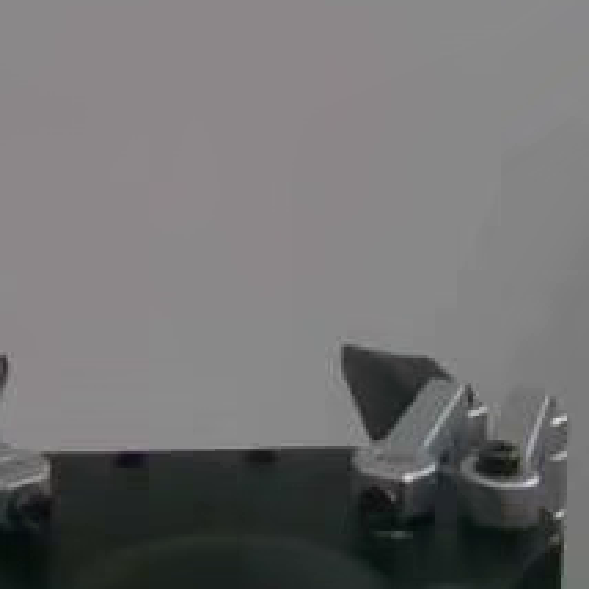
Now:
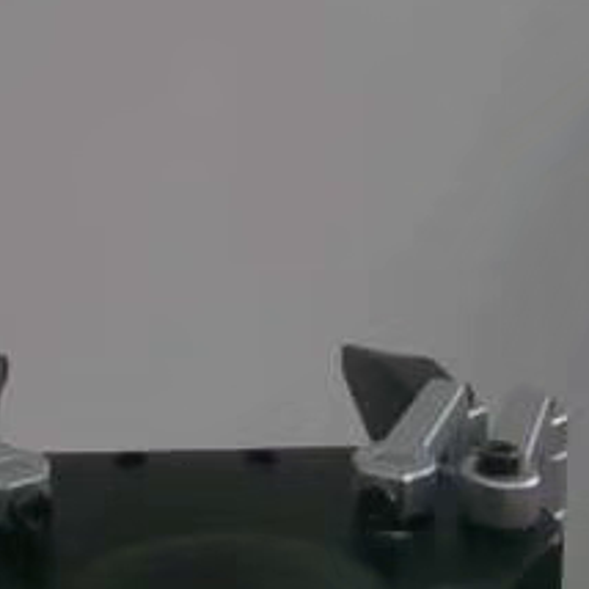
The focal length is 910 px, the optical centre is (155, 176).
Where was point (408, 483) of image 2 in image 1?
on the gripper
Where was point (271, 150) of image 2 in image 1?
[286, 251]
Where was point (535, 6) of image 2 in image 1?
[550, 96]
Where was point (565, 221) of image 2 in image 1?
out of view
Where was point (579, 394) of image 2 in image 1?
out of view
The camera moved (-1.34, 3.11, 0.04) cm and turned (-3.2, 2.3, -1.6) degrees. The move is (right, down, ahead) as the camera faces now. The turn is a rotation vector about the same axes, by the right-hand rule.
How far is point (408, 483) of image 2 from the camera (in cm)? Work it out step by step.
Same point in image 1: it moves with the camera, so can't triangulate
Depth ≈ 15.1 cm
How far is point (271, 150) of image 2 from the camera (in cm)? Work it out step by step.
Same point in image 1: (286, 251)
Lens distortion: small
With the camera's turn undone = (286, 251) rotated by (3.2, -2.3, 1.6) degrees = (247, 203)
Parallax in y = 203 − 150 = 53 px
Pixels from centre = 203 − 176 = 27 px
Depth = (focal length × move down − pixels from centre × move ahead) / parallax = (910 × 3.11 − 27 × 0.04) / 53 = (2830.1 − 1.08) / 53 = 2829.02 / 53 = 53.4 cm
